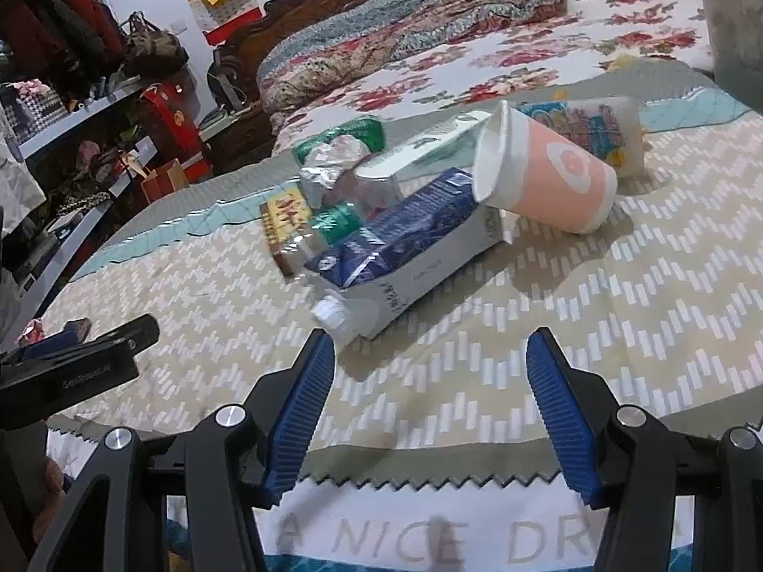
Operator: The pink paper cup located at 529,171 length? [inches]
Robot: 3.9
